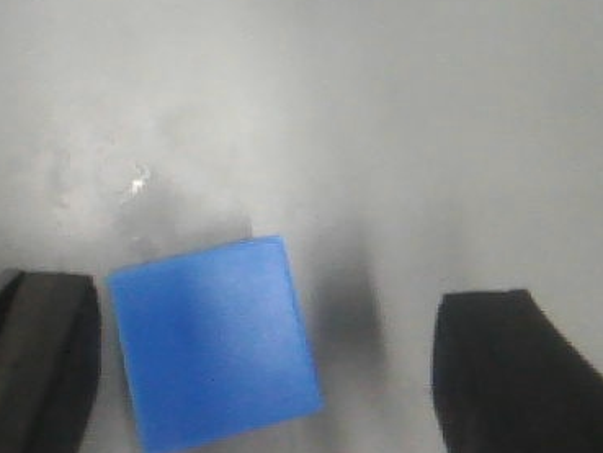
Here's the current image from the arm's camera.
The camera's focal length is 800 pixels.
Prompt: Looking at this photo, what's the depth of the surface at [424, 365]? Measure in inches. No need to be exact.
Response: Looks like 8 in.

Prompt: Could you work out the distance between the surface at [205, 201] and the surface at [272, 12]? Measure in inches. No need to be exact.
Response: Best guess: 2 in.

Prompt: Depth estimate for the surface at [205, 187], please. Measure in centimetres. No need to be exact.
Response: Roughly 19 cm.

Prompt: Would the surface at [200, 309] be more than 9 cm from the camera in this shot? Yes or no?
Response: Yes

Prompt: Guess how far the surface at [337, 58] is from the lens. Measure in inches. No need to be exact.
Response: Somewhere near 8 in.

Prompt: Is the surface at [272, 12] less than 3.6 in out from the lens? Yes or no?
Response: No

